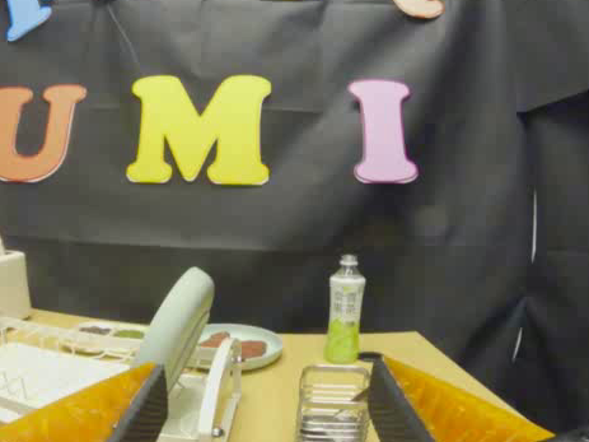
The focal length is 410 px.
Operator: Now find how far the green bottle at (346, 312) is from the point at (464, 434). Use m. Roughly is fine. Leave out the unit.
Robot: 0.61
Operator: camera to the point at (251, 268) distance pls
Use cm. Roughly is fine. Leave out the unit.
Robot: 98
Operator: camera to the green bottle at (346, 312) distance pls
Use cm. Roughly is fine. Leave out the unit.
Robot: 69
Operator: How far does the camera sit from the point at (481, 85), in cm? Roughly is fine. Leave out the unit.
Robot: 105
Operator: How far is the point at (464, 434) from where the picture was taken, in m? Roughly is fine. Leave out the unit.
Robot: 0.09
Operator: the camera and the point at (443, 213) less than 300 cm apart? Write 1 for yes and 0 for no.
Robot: 1
